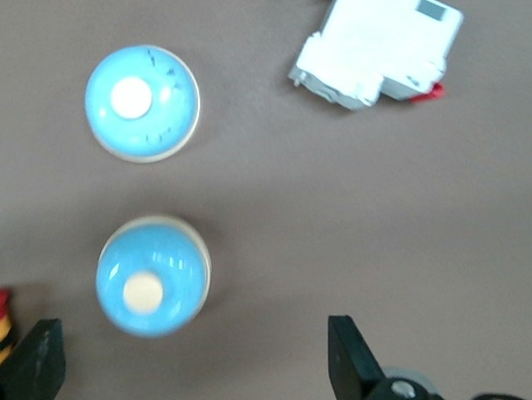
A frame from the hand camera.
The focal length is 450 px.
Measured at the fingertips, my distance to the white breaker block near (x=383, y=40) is 161 mm.
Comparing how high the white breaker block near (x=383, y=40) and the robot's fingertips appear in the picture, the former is higher.
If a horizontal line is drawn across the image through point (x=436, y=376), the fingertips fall above it.
